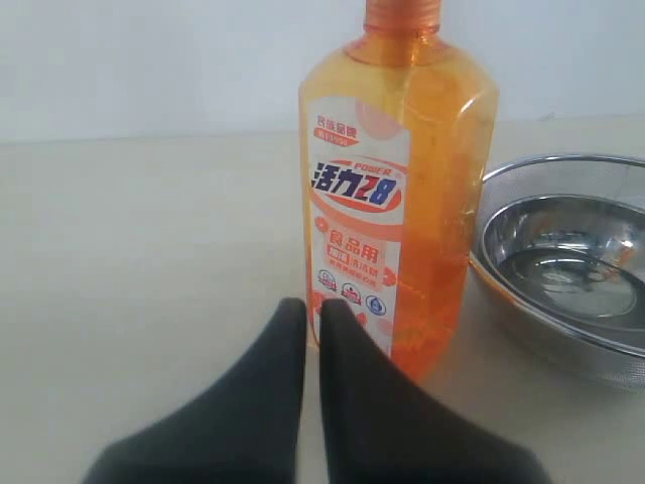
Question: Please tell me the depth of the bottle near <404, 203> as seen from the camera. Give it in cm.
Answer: The depth of the bottle near <404, 203> is 24.3 cm.

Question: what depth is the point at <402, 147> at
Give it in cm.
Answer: The point at <402, 147> has a depth from the camera of 22.9 cm.

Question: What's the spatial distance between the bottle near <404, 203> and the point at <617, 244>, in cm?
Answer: distance from the bottle near <404, 203> to the point at <617, 244> is roughly 20.5 cm

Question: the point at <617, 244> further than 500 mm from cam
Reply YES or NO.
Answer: NO

